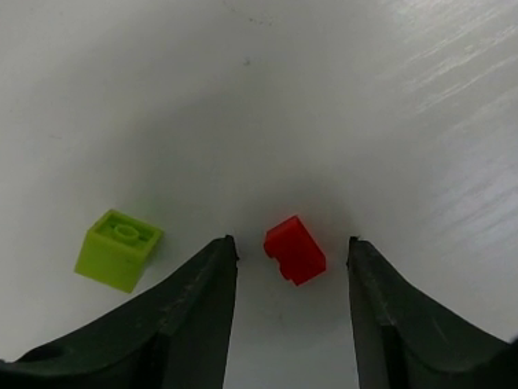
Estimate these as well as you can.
Pulling a string tight with the yellow-green lego at x=118, y=250 as the anchor and the tiny red lego at x=294, y=250 as the far end, which way does it stretch in the image, left or right? right
If we keep only the pixel columns to the left of the tiny red lego at x=294, y=250's center, is the yellow-green lego at x=118, y=250's center kept? yes
